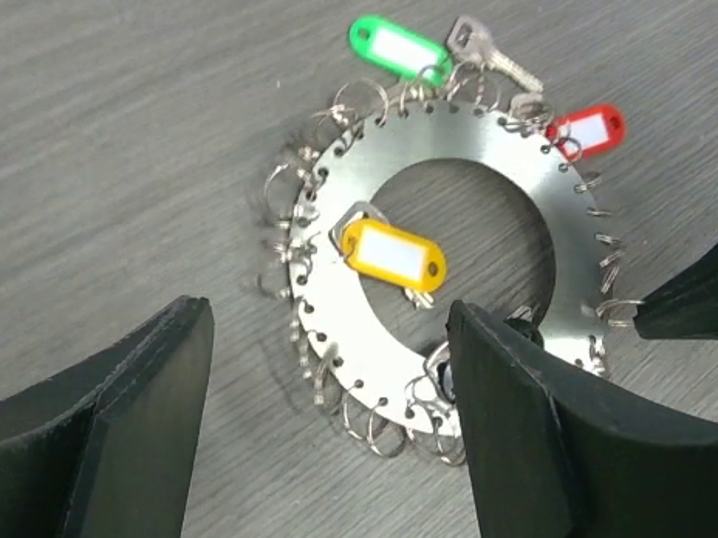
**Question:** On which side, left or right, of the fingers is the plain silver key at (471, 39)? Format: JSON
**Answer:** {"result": "right"}

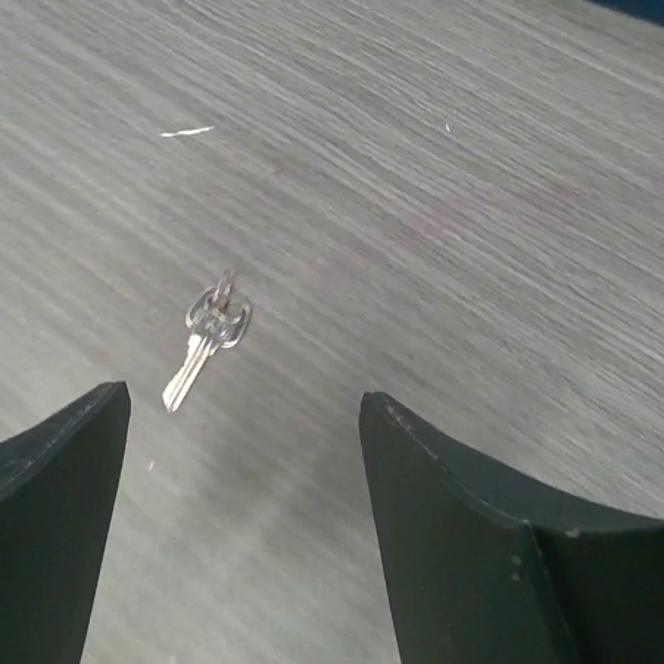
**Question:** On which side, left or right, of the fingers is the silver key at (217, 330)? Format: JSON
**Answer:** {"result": "left"}

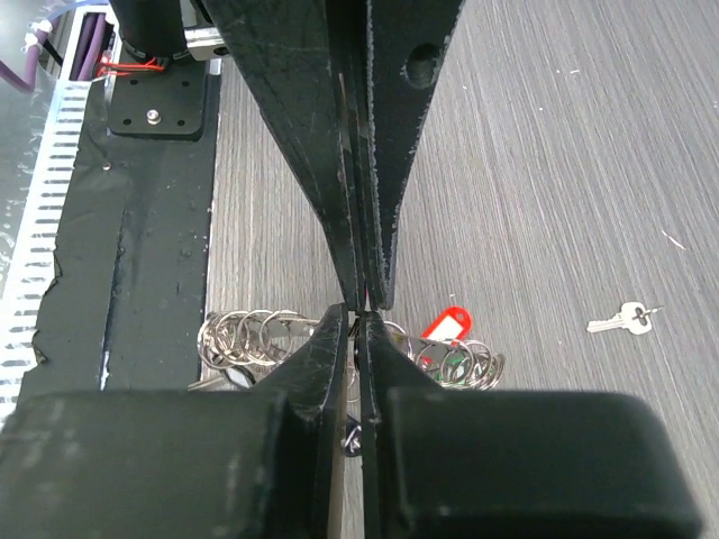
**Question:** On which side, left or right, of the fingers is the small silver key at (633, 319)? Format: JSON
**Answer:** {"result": "right"}

